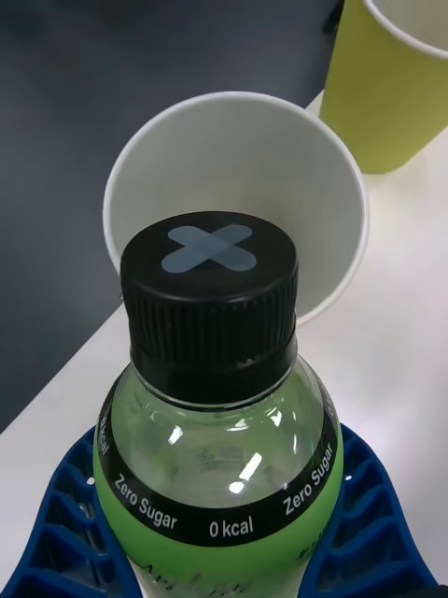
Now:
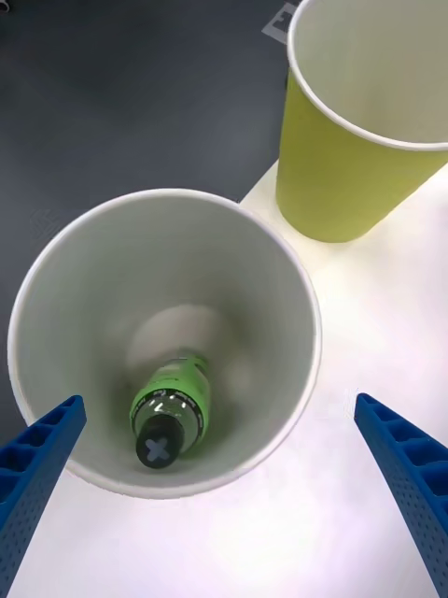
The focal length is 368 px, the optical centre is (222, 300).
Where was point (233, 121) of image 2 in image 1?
[267, 69]
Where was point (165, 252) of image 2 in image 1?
[227, 162]
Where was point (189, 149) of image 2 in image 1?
hidden
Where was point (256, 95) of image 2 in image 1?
[291, 41]
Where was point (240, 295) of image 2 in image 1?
[289, 209]
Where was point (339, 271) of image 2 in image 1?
[378, 200]
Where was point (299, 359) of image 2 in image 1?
[351, 244]
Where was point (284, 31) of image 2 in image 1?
out of view
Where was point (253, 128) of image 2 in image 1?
[287, 76]
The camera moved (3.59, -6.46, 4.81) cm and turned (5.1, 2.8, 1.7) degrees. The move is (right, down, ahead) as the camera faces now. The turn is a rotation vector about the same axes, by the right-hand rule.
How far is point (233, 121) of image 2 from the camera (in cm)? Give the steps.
In image 1: (267, 69)
Lens distortion: small
Without the rotation = (267, 69) rotated by (-5.1, -2.8, -1.7) degrees = (241, 112)
Disparity in y = 112 - 121 = -9 px, too small to triangulate
Depth ≈ 151.2 cm
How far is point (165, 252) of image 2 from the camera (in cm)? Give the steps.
In image 1: (227, 162)
Lens distortion: small
Without the rotation = (227, 162) rotated by (-5.1, -2.8, -1.7) degrees = (206, 198)
Disparity in y = 198 - 252 = -54 px
Pixels from centre = 198 - 300 = -102 px
Depth = (focal length * move down - pixels from centre * move ahead) / disparity = (368 * (-6.46) - (-102) * 4.81) / (-54) = (-2377.28 - (-490.62)) / (-54) = -1886.66 / (-54) = 34.9 cm
